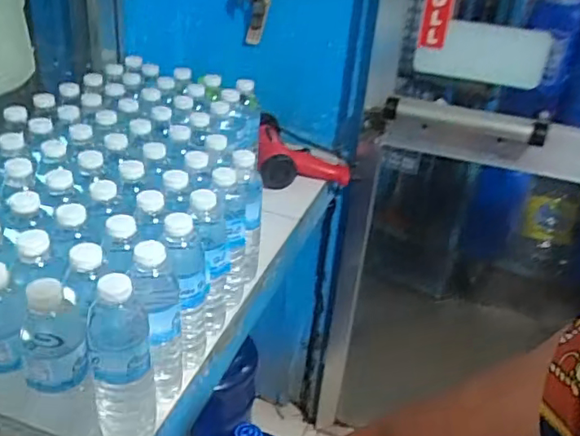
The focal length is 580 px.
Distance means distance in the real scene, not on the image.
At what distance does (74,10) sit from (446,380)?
200.8 centimetres

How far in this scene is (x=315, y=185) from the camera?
1.17m

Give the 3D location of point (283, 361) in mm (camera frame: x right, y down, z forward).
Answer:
(-19, 400, 1601)

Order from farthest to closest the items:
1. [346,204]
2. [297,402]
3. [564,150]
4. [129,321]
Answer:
[297,402] → [346,204] → [564,150] → [129,321]

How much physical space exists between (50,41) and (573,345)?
1136 mm

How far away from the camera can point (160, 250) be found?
0.58 meters

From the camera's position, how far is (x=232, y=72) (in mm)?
1277

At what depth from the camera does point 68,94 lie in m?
0.95

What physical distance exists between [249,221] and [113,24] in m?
0.58

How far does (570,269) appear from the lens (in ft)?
7.86

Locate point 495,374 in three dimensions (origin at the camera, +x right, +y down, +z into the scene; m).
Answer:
(0.127, 0.097, 0.359)

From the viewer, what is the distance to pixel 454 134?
3.818 ft

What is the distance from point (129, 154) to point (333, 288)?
836mm

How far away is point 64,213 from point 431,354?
206.7 centimetres

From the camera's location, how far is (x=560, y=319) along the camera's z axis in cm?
246.6

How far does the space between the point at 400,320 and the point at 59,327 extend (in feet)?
6.40

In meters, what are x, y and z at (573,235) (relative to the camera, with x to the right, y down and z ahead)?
(1.132, 0.073, 2.350)

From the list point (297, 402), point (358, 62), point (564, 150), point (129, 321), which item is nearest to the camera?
point (129, 321)

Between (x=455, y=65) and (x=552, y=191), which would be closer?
(x=455, y=65)

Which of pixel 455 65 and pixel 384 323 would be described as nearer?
pixel 455 65

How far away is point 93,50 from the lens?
1138 millimetres

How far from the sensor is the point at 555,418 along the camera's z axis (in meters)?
0.30

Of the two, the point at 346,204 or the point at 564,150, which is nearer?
the point at 564,150
